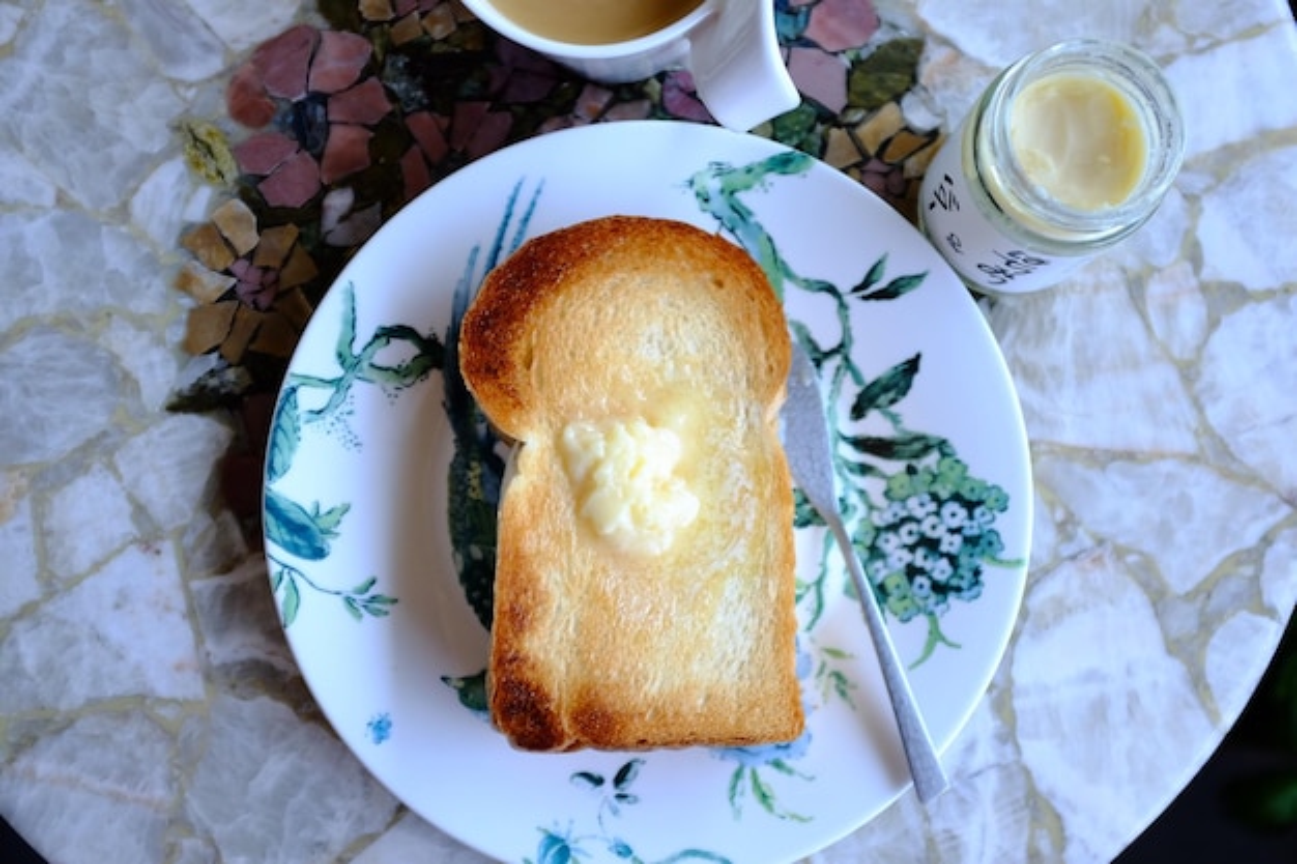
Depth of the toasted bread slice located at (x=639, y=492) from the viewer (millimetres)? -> 529 mm
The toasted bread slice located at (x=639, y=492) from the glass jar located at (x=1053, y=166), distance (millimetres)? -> 145 mm
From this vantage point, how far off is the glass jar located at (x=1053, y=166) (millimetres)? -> 543 mm
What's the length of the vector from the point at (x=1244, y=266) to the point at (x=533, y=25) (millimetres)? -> 226 mm
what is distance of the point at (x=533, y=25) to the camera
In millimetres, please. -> 538 mm
